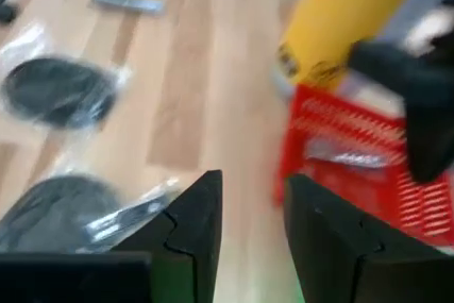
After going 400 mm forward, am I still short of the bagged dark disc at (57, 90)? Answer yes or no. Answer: No.
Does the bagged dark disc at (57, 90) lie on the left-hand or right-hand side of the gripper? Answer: Left.
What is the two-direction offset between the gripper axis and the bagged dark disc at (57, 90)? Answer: Left by 161 mm, down by 27 mm.
